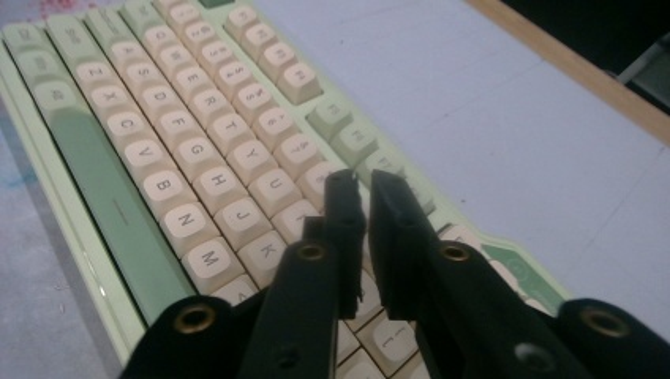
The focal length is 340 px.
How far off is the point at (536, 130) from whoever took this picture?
25.6 cm
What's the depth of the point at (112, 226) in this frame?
12.6 cm
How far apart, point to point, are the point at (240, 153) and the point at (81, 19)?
13.2 cm
